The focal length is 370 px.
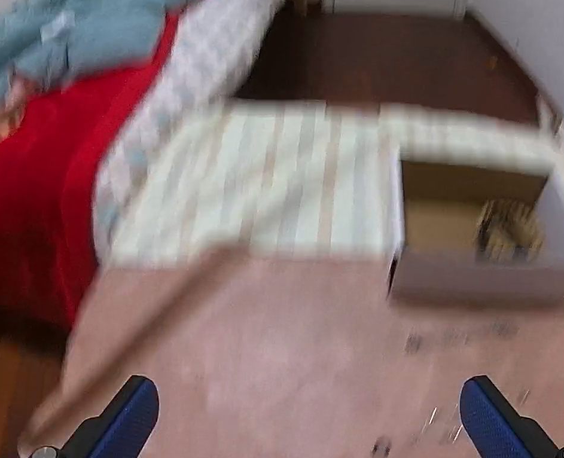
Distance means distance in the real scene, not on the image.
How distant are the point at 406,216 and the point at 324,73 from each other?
1.295 m

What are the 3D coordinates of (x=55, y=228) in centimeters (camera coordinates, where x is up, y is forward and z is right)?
(0.9, 42.4, -30.3)

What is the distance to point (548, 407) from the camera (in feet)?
0.734

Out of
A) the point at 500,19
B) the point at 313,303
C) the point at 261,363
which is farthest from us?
the point at 500,19

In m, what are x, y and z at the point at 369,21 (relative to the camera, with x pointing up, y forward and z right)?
(1.242, 1.877, 0.485)

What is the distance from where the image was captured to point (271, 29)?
1.900 m

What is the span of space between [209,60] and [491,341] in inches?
25.89

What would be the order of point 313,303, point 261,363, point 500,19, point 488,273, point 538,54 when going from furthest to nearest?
1. point 500,19
2. point 538,54
3. point 313,303
4. point 261,363
5. point 488,273

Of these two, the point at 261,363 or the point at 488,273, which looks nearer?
the point at 488,273

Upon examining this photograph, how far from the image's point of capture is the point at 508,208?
0.352m

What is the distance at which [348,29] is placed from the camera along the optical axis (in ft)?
5.921

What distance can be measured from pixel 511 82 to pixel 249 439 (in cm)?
178.1

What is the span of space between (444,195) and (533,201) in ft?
0.352

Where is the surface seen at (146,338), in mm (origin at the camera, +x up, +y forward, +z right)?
(-95, 304, -124)

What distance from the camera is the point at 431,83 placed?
1.379m

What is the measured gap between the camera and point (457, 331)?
0.284 metres

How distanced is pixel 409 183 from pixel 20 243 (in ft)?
1.773

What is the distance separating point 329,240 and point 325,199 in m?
0.053

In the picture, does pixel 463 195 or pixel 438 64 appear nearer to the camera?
pixel 463 195

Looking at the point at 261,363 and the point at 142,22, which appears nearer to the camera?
the point at 261,363

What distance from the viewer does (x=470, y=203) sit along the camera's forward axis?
14.16 inches

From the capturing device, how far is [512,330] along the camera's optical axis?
0.275 m

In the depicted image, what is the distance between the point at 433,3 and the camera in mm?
1919
